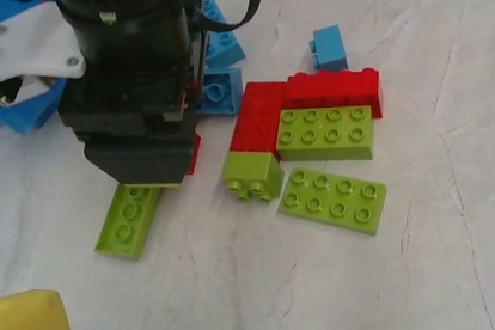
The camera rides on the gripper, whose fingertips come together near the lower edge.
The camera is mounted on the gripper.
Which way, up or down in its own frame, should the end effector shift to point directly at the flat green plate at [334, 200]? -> down
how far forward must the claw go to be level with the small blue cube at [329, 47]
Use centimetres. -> about 26 cm
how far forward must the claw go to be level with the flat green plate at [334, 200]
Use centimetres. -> about 18 cm
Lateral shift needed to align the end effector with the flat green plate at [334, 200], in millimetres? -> 23 mm to the right
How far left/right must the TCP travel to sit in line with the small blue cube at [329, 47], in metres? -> 0.02 m to the right
